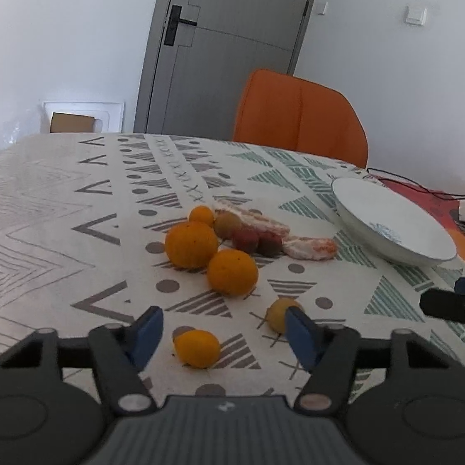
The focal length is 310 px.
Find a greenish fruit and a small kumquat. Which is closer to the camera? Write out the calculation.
Greenish fruit: pixel (227, 225), depth ≈ 29.3 cm
Small kumquat: pixel (197, 348), depth ≈ 17.4 cm
Depths: 17.4 < 29.3
Answer: small kumquat
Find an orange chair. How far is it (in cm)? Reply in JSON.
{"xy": [300, 116], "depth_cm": 87.4}
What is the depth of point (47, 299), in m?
0.189
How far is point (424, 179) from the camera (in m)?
0.938
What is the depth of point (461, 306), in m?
0.143
